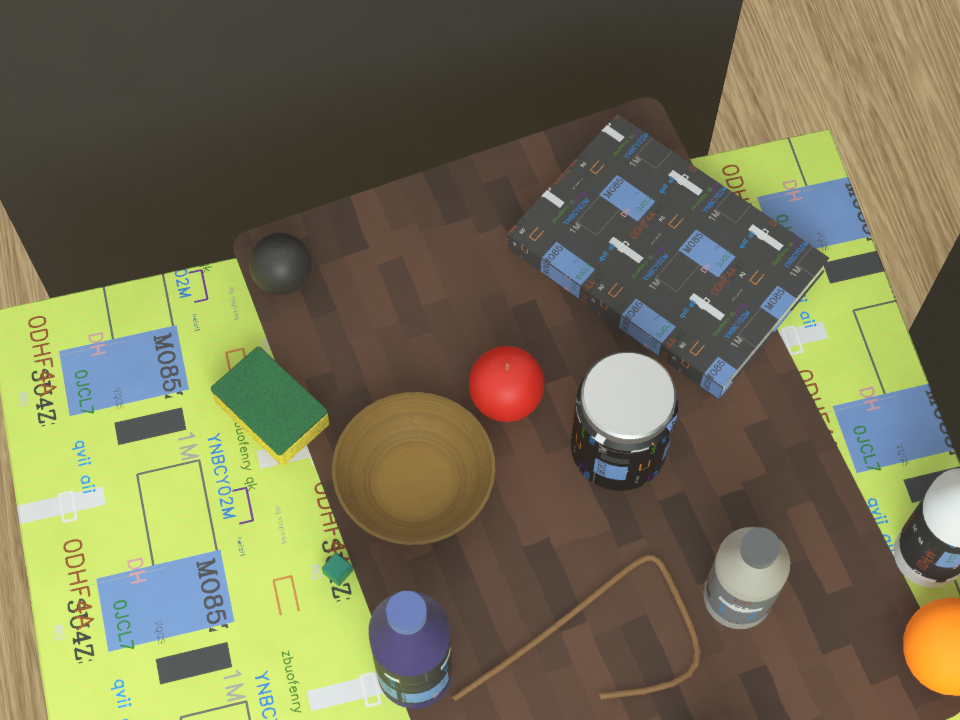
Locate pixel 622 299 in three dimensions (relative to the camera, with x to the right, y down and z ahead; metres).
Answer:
(0.129, -0.055, 1.570)

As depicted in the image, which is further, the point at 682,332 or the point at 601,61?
the point at 601,61

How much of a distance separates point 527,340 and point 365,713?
0.37 metres

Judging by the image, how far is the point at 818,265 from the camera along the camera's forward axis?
5.198ft

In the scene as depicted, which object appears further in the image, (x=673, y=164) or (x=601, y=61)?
(x=601, y=61)

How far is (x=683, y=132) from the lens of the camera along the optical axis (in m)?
2.13

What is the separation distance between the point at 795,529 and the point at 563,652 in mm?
231

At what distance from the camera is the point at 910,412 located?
155.5cm

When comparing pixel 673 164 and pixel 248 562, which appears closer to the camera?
pixel 248 562

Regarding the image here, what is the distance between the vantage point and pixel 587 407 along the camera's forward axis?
1.42 m

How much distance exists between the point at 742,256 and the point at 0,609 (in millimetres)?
1173

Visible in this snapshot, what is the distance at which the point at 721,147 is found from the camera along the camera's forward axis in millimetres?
2551

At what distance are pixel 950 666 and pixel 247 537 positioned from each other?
0.60 metres

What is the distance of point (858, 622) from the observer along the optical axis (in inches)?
58.02

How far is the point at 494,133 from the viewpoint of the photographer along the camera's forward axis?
2.02m

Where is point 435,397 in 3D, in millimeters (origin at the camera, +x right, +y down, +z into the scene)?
(-39, 33, 1519)

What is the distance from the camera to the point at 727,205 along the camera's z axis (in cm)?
161.0
